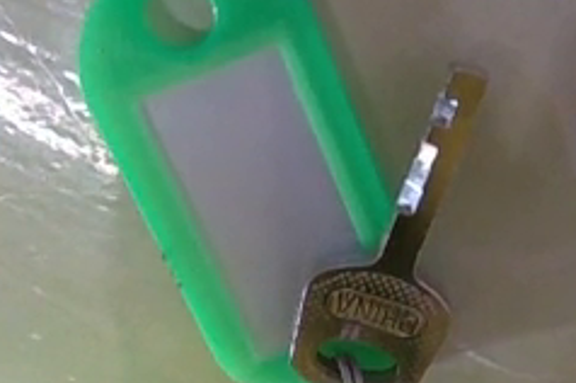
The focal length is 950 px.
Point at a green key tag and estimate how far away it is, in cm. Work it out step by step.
Position in the image: (223, 112)
Edge pixels: (149, 222), (357, 118)
Apparent size = sqrt((357 - 149)^2 + (222 - 118)^2) = 233 px
Physical size: about 2.3 cm
Depth = focal length * physical size / apparent size = 950 * 2.3 / 233 = 9.4 cm
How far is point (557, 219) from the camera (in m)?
0.090
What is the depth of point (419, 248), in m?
0.090
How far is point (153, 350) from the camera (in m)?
0.099
